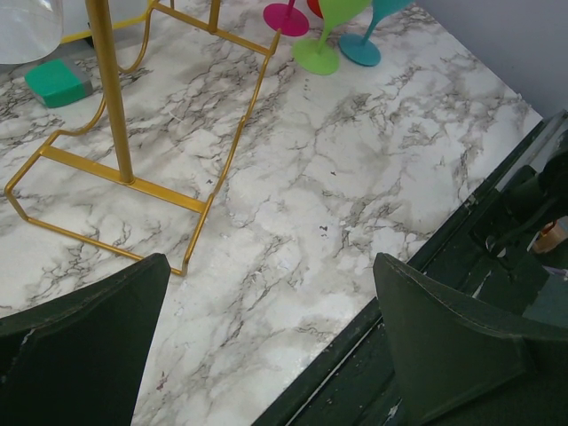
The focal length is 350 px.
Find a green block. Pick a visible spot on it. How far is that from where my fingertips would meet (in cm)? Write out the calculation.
Where the fingertips would meet: pixel (271, 261), depth ~ 14.9 cm
Green block: pixel (55, 82), depth ~ 35.9 cm
Forward = object depth - fingertip depth = 35.9 - 14.9 = 21.0 cm
Right of the fingertips ~ -23.5 cm
Down from the fingertips ~ -16.0 cm
Straight-line distance = sqrt(forward**2 + right**2 + down**2) = sqrt(21.0**2 + (-23.5)**2 + (-16.0)**2) = 35.3 cm
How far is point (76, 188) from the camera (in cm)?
33.8
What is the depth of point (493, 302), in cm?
41.7
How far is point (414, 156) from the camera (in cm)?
49.1
